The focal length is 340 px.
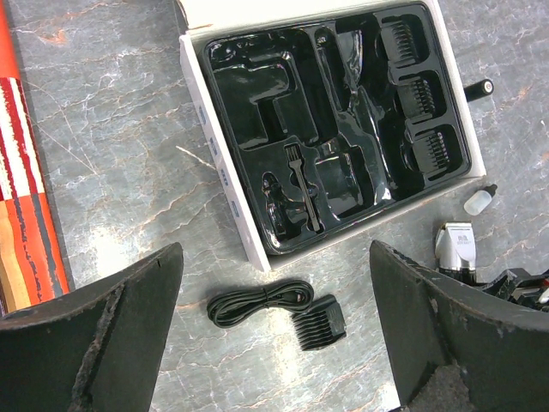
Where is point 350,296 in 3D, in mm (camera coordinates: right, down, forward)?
(80, 101, 380)

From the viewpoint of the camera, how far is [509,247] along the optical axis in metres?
0.466

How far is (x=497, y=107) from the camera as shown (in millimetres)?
462

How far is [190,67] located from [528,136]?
0.482m

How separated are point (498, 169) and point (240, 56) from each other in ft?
1.251

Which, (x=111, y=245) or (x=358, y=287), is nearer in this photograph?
(x=111, y=245)

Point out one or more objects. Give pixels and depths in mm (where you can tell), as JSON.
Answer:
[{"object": "coiled cable", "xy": [258, 300]}, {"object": "dark bottle", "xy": [479, 88], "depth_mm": 368}, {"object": "pale bottle", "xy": [480, 200], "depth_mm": 429}]

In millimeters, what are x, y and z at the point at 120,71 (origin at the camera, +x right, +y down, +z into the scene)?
(-145, -124, 305)

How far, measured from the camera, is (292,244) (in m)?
0.298

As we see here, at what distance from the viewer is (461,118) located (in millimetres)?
366

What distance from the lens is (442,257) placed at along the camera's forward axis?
406mm

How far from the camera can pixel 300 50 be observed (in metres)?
0.324

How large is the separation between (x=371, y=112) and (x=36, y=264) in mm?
328

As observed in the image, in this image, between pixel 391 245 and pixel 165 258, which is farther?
pixel 391 245

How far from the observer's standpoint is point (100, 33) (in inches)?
11.79

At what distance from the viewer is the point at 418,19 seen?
352mm

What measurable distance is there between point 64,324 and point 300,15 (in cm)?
31.9

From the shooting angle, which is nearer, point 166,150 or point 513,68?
point 166,150
